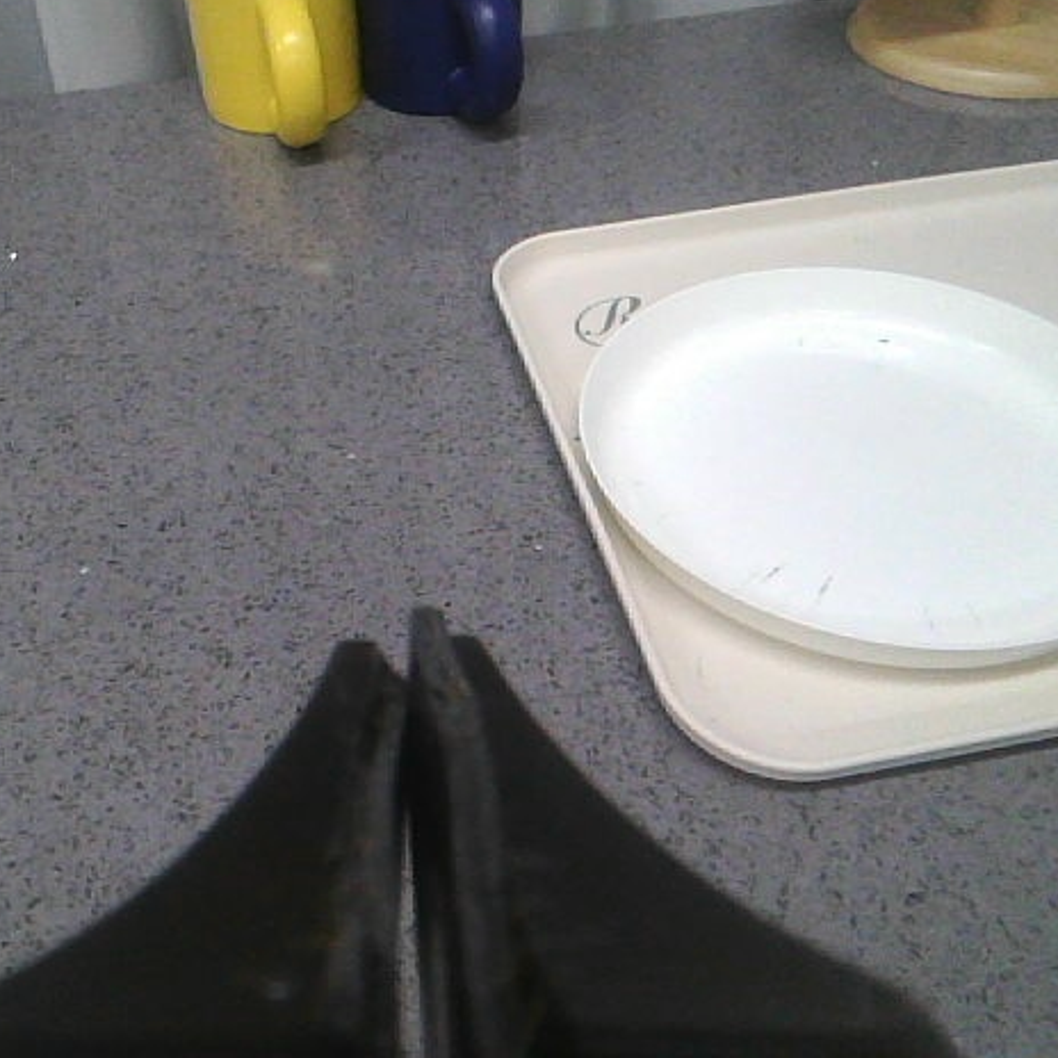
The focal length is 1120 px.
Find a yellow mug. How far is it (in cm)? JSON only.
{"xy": [272, 26], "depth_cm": 52.9}
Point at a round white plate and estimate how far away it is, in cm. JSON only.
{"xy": [874, 464], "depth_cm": 37.6}
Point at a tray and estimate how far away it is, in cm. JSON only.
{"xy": [778, 710], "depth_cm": 30.9}
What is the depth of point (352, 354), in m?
0.443
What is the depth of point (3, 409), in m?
0.429
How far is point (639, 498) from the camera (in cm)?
37.0
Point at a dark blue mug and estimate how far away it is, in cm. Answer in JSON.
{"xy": [438, 21], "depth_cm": 55.8}
